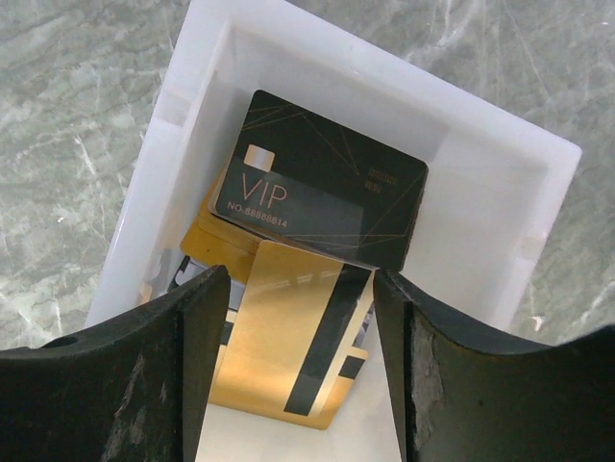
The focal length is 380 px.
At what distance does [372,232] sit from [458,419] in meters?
0.105

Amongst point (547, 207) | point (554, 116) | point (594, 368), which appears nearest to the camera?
point (594, 368)

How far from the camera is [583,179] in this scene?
0.693ft

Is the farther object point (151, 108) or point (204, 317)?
point (151, 108)

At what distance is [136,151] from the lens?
6.44 inches

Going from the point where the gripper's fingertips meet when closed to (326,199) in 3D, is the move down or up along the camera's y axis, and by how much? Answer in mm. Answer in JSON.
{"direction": "up", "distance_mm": 29}

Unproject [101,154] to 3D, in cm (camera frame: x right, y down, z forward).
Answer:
(-9.2, -3.2, 16.1)

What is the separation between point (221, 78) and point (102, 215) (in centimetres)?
9.7

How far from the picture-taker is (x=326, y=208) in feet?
0.526

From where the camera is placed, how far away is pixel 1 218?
0.158m

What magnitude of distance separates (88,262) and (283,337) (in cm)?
9.3

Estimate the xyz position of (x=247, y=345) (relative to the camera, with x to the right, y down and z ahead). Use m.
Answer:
(-0.029, 0.050, 0.163)

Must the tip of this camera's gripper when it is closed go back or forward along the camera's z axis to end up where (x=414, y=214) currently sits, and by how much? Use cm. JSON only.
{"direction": "forward", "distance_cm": 2.0}

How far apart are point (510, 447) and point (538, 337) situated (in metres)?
0.201

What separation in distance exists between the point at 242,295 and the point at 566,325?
19.7cm

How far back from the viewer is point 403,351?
10.4cm

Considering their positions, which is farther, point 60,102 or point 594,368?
point 60,102

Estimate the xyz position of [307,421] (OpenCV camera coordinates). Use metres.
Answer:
(-0.003, 0.093, 0.182)

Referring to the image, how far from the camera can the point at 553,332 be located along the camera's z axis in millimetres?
224

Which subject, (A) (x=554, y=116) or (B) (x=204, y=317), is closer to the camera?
(B) (x=204, y=317)

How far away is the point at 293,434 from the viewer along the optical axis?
0.595ft

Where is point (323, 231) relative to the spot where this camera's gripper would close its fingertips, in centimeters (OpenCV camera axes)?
(0.7, -1.5, 1.1)

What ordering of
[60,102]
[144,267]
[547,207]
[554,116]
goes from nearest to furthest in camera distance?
[144,267], [547,207], [60,102], [554,116]

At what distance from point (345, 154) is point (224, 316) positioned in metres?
0.082

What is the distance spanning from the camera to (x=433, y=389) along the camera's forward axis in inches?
3.09

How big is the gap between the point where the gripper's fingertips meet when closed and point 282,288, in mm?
17

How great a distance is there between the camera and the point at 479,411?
60 mm
